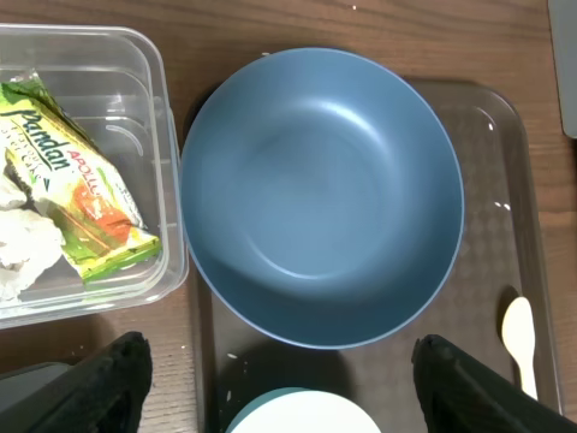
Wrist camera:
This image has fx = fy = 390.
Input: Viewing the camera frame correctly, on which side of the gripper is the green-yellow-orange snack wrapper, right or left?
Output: Left
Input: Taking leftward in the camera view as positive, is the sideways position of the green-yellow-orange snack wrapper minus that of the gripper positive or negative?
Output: Positive
